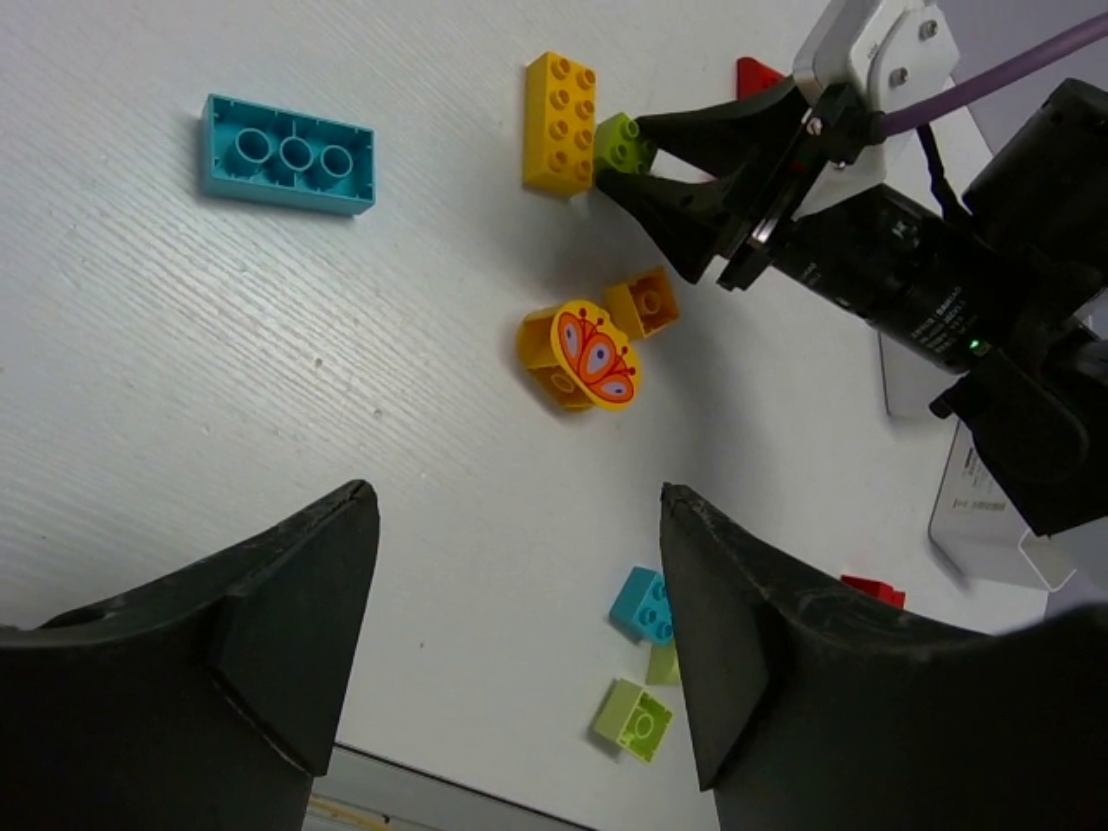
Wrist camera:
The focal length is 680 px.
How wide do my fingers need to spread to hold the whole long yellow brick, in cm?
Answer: 3.6
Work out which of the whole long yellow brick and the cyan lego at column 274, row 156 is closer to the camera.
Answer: cyan lego
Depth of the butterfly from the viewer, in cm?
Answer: 33.8
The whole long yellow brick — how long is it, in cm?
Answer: 6.8
